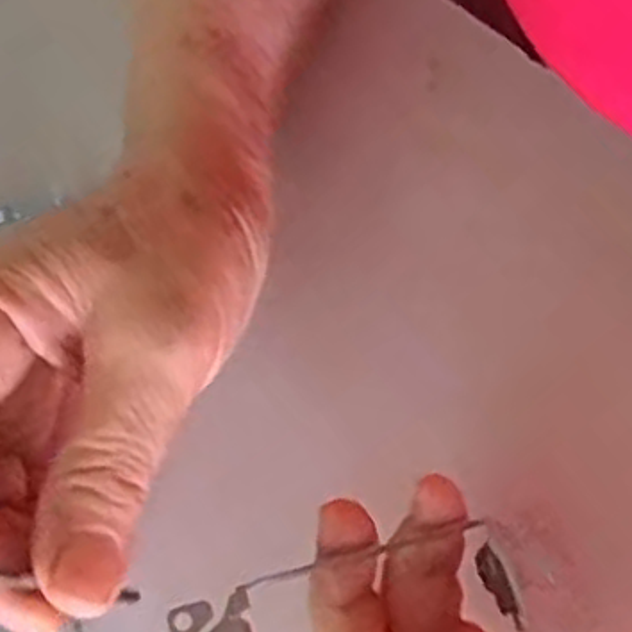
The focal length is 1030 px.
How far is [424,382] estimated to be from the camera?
1.249 ft

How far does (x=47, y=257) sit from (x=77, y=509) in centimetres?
6.1

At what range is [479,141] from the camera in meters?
0.39

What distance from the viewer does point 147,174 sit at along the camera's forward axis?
275mm

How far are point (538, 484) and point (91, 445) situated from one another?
0.19 meters

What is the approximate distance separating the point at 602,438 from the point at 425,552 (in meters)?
0.12

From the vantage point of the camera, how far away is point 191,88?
0.961 feet

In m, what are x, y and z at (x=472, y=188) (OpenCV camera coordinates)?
(0.059, -0.048, 0.386)

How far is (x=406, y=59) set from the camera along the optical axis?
15.12 inches

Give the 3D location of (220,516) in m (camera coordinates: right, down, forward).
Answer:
(-0.032, 0.067, 0.361)

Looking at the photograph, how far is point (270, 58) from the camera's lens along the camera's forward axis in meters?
0.33

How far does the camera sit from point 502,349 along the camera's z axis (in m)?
0.38

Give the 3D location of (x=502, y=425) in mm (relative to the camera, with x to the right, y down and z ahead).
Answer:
(67, 39, 381)

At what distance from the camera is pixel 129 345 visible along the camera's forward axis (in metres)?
0.25

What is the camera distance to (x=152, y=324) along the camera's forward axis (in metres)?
0.25

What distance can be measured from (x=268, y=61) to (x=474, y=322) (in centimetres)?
12.3
